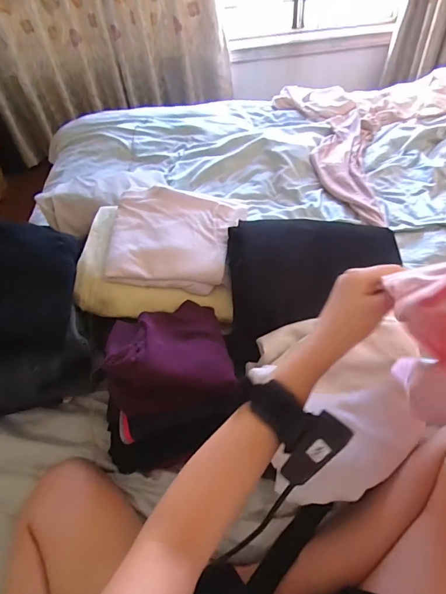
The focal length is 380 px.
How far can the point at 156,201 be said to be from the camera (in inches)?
25.95

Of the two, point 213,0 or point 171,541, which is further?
point 213,0

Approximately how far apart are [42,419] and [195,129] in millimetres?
937

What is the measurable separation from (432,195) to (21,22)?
1.820 meters

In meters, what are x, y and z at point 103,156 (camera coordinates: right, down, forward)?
(-0.356, -0.417, 1.133)

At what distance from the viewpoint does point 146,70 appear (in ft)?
5.921

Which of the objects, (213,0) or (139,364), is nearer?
(139,364)

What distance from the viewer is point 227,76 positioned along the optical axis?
190.3cm

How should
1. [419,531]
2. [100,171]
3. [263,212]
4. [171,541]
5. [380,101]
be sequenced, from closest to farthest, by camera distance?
[171,541], [419,531], [263,212], [100,171], [380,101]

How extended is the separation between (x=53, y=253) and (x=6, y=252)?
0.067 metres

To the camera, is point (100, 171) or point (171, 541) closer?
point (171, 541)

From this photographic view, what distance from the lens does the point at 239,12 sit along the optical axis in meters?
1.753

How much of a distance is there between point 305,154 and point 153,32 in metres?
1.193

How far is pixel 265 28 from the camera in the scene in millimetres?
1863

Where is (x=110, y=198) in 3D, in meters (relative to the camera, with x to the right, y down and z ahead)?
(-0.221, -0.194, 0.750)

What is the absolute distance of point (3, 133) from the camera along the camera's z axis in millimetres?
1870

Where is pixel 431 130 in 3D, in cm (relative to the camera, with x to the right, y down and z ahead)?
(61.3, -48.8, 112.0)

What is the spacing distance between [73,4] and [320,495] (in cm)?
202.1

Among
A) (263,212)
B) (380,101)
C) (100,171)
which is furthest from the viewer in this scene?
(380,101)

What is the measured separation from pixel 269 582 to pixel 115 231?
1.797 feet

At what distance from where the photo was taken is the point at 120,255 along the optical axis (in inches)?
23.20

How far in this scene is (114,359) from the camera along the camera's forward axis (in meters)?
0.481

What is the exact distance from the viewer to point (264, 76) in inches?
78.94
